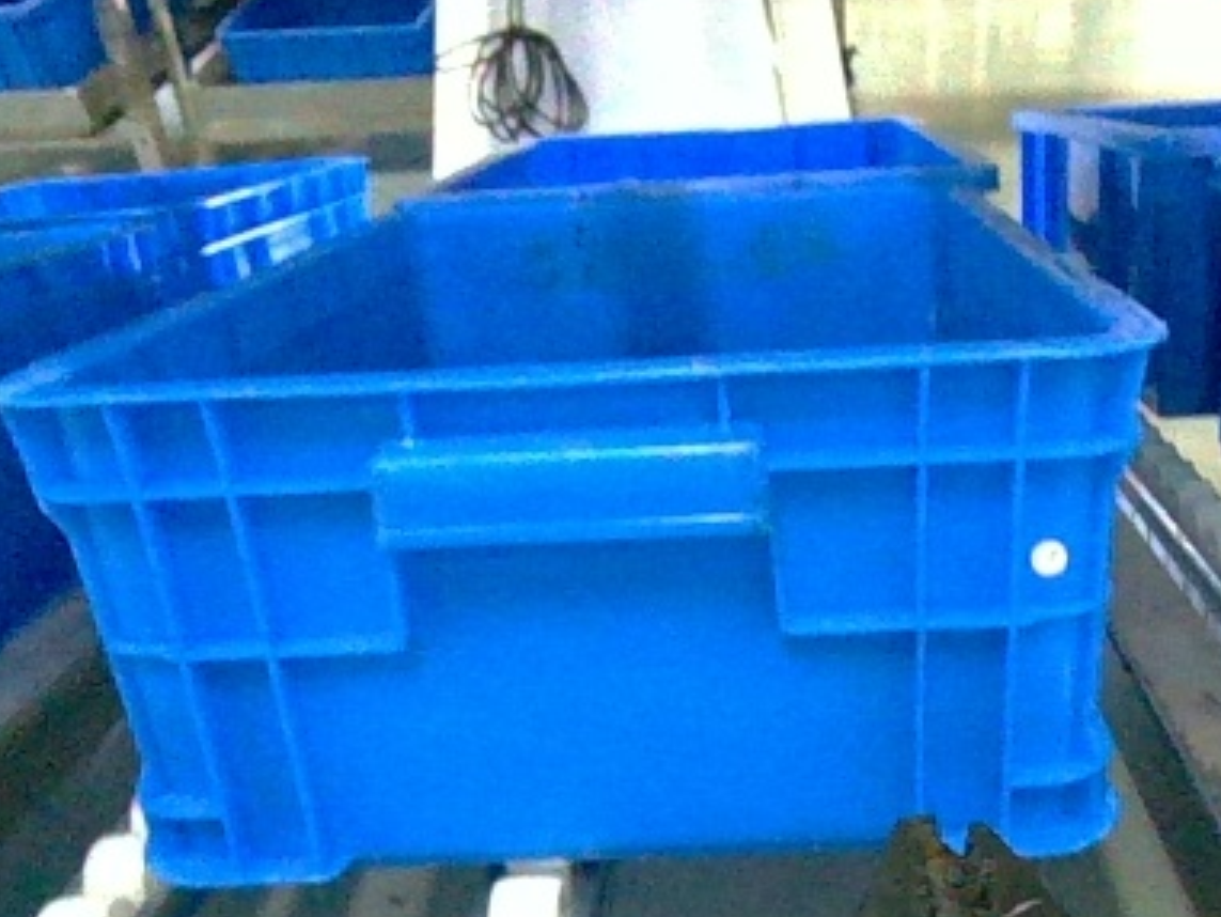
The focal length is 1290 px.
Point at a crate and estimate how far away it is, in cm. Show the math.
Location: (610, 521)
Edge pixels: (74, 548), (1109, 508)
Size in the image = √((1109 − 74)² + (548 − 508)²) = 1036 px
Physical size ≈ 29.4 cm
Depth = focal length × physical size / size in the image = 1290 × 29.4 / 1036 = 36.6 cm
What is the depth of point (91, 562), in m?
0.37
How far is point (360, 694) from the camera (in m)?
0.38
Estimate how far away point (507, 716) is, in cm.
38.6
